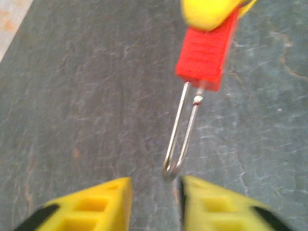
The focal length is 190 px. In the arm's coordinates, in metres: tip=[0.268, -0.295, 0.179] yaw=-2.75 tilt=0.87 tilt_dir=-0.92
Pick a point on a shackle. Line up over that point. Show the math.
Shackle: pixel (179, 144)
Spot straight below the gripper: (194, 188)
Error right in the image ≈ -0.016 m
Error up in the image ≈ 0.058 m
Image right, in the arm's axes = (cos(yaw), sin(yaw)) = (cos(-2.75), sin(-2.75)) = (-0.924, -0.382)
Image up, in the arm's axes = (-sin(yaw), cos(yaw)) = (0.382, -0.924)
Move = error right × image right + error up × image up = -0.016 × (-0.924, -0.382) + 0.058 × (0.382, -0.924) = (0.037, -0.047) m
New position = tip + move = (0.268, -0.295) + (0.037, -0.047) = (0.305, -0.342) m
Length of the move = √(0.037² + (-0.047)²) = 0.060 m
Lined up before moving (within 0.02 m)? 0.060 ≥ 0.02, so no
